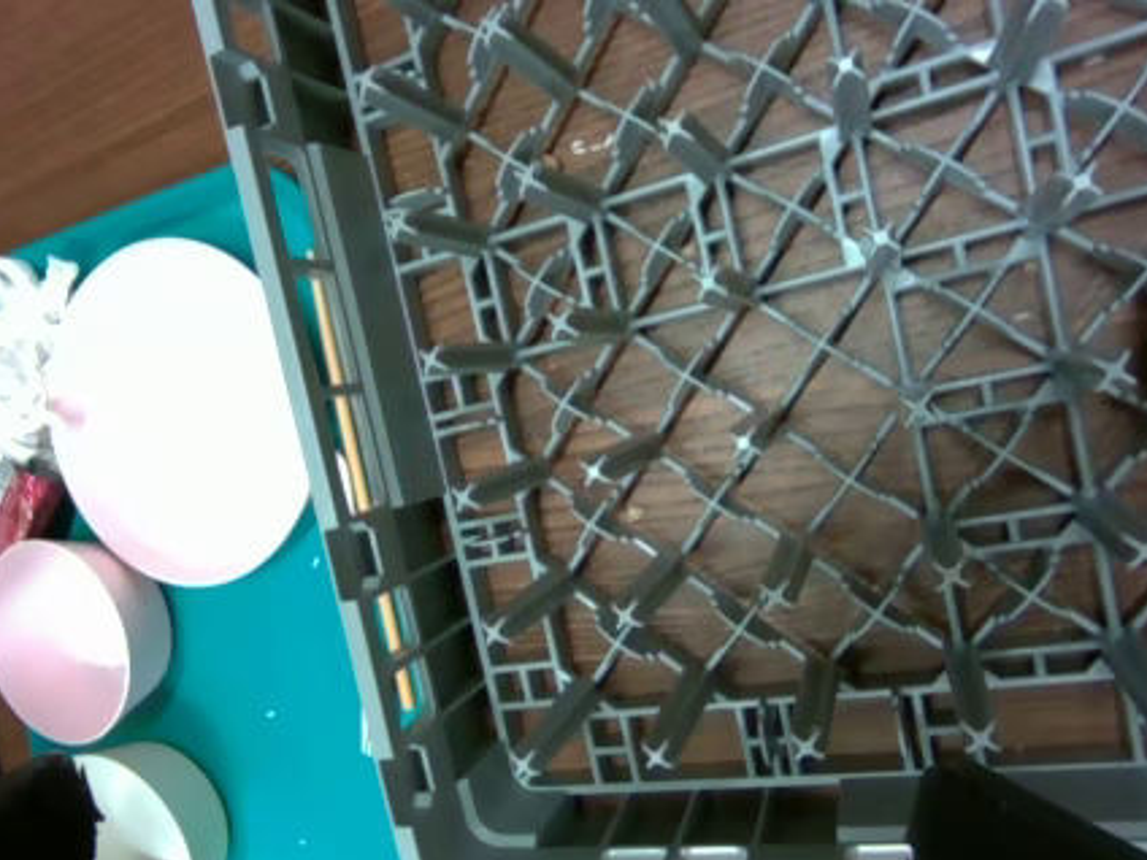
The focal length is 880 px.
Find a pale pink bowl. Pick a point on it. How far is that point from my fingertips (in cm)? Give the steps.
Where the fingertips would meet: at (499, 806), depth ~ 9.5 cm
Pale pink bowl: at (71, 609), depth ~ 50.4 cm
Ahead = object depth - fingertip depth = 50.4 - 9.5 = 40.9 cm
Right of the fingertips ~ -24.7 cm
Down from the fingertips ~ 3.8 cm
Straight-line distance = sqrt(ahead**2 + right**2 + down**2) = sqrt(40.9**2 + (-24.7)**2 + 3.8**2) = 47.9 cm
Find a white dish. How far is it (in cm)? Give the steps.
Position in the image: (179, 458)
Edge pixels: (129, 248), (210, 582)
Span in pixels = sqrt((210 - 129)**2 + (582 - 248)**2) = 344 px
Actual span ~ 18.2 cm
Depth = focal length * actual span / span in pixels = 880 * 18.2 / 344 = 46.6 cm
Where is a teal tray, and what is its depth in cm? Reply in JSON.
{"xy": [252, 704], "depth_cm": 50.1}
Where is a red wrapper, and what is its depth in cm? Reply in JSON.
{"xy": [6, 498], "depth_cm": 51.4}
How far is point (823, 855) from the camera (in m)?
0.316
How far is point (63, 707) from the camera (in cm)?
51.1
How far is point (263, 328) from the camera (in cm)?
44.4
